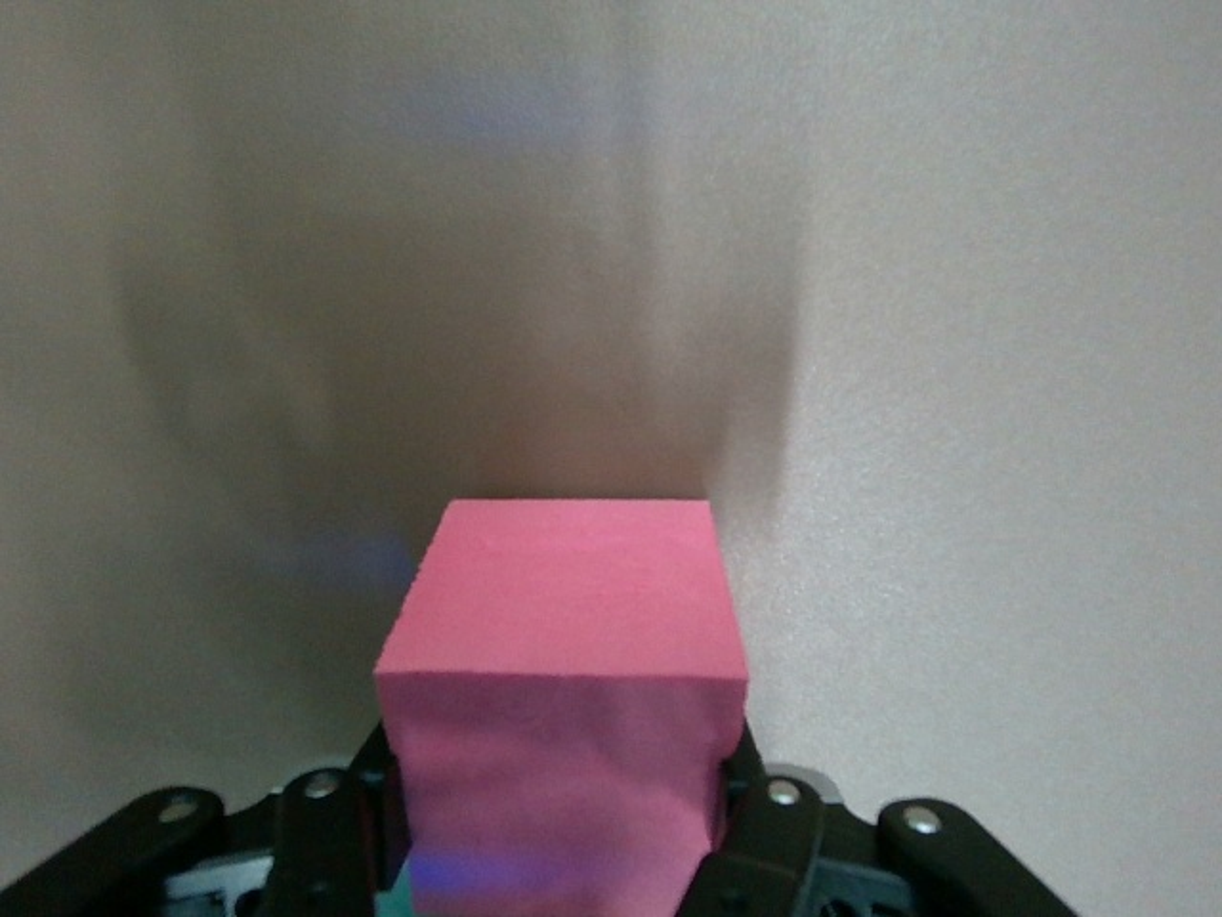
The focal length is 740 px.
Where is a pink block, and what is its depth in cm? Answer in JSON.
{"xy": [562, 673], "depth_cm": 11.3}
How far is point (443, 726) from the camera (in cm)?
11.7
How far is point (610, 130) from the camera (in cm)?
14.3
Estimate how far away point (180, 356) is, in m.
0.165
